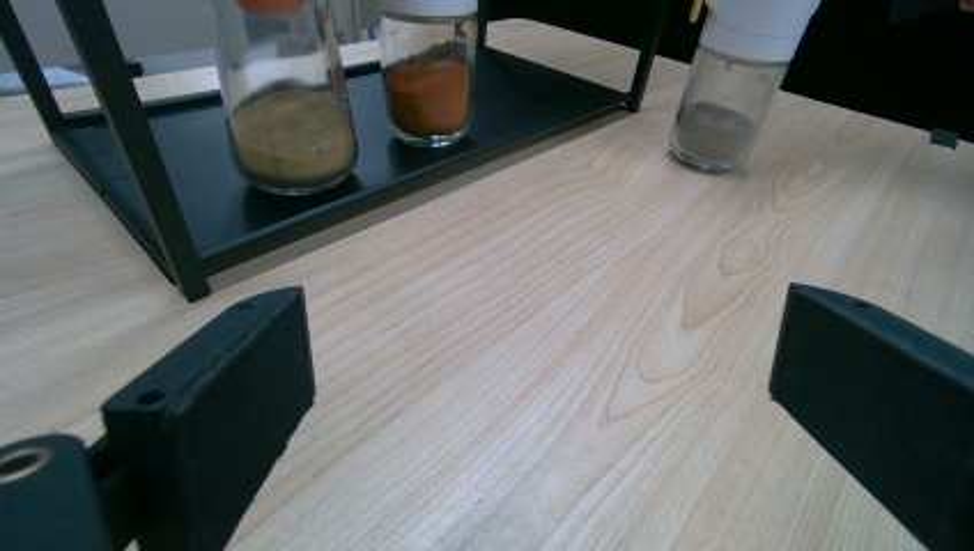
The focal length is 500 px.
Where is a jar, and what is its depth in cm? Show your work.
Position in the image: (279, 58)
Edge pixels: (223, 103), (343, 82)
Size in pixels = sqrt((343 - 223)^2 + (103 - 82)^2) = 122 px
Actual size ≈ 6.0 cm
Distance from the camera = focal length * actual size / size in pixels = 500 * 6.0 / 122 = 24.6 cm
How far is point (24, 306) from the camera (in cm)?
21.0
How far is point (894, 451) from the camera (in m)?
0.072
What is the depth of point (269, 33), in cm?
22.6
